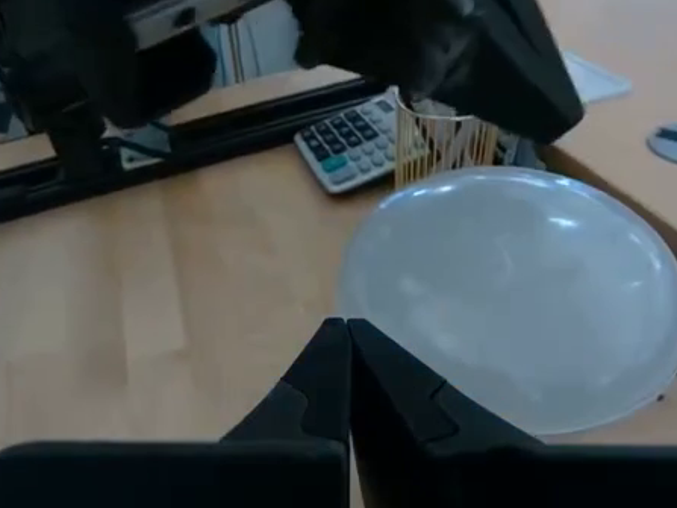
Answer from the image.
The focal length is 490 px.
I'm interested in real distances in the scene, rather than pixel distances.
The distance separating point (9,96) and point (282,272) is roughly 28.1 cm.
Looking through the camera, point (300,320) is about 35.2 cm away.
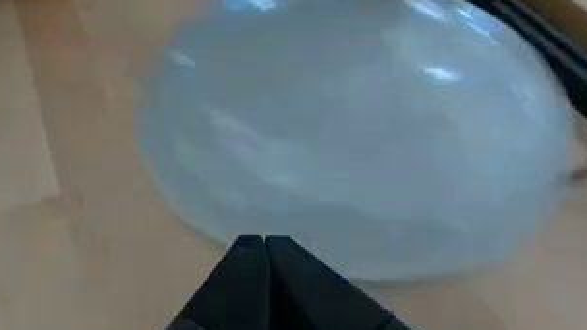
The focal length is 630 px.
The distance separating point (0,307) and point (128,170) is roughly 10.1 cm.
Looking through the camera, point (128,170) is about 34.6 cm away.
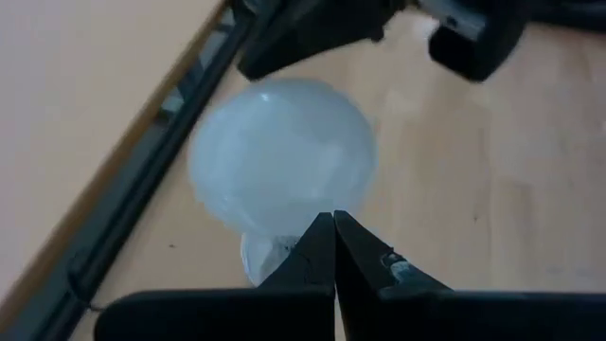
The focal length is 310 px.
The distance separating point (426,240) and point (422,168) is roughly 8.3 cm.
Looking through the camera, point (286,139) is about 15.3 cm away.
